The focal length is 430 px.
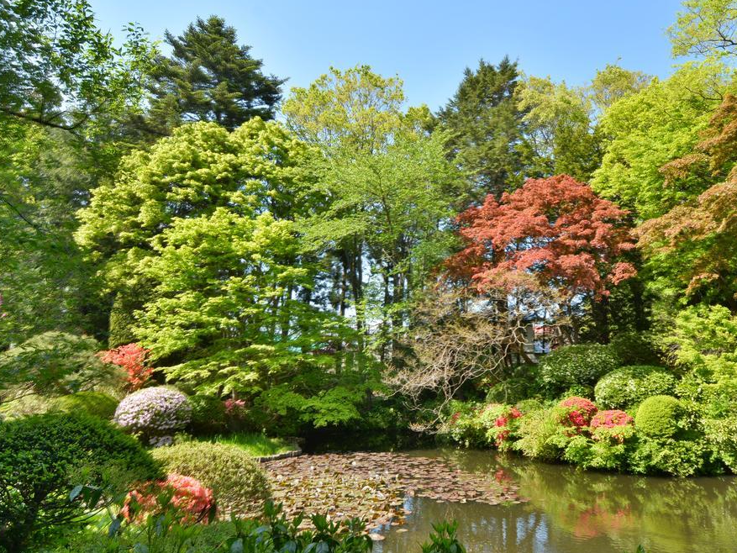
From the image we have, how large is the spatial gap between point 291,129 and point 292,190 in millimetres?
2932

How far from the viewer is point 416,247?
1241 cm

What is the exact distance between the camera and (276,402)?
36.6ft

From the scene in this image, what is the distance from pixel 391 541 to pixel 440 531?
12.4ft

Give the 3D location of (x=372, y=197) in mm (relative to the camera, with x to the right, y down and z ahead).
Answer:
(230, -2225, 12538)

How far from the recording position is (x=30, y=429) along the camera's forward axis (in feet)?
10.4

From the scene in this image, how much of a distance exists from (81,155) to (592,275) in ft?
31.3

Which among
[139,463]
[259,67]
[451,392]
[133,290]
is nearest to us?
[139,463]

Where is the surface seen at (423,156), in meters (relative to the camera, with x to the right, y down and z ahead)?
(1.61, -3.31, 12.15)

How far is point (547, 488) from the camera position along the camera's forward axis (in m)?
6.63

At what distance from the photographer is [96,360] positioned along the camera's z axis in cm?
943

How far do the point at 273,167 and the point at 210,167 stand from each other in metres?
1.91

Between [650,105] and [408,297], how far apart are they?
351 inches

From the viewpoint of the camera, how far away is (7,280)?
3595 mm

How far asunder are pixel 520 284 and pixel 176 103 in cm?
1405

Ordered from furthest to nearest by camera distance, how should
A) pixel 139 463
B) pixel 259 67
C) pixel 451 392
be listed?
pixel 259 67, pixel 451 392, pixel 139 463

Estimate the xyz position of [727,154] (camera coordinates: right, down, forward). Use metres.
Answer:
(7.36, -2.52, 7.96)

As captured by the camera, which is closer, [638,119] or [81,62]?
[81,62]

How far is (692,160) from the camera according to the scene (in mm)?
8415

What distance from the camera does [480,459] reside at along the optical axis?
920 cm

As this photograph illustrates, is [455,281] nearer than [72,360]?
No

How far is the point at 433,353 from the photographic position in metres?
10.3

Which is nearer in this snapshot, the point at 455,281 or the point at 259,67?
the point at 455,281
